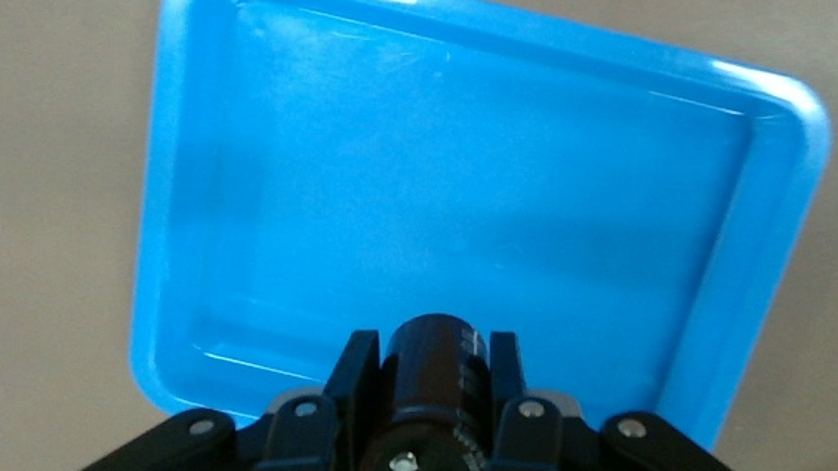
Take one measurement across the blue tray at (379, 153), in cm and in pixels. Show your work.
Physical span ≈ 33.2 cm
Opposite edges: (147, 165), (767, 306)
Span in the image = √((767 − 147)² + (306 − 165)²) = 636 px
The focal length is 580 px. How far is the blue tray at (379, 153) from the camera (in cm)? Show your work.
Depth = focal length × physical span / span in the image = 580 × 33.2 / 636 = 30.3 cm
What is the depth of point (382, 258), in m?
0.330
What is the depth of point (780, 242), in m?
0.293
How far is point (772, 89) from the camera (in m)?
0.271
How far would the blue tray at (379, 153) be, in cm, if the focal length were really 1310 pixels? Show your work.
Depth = focal length × physical span / span in the image = 1310 × 33.2 / 636 = 68.4 cm
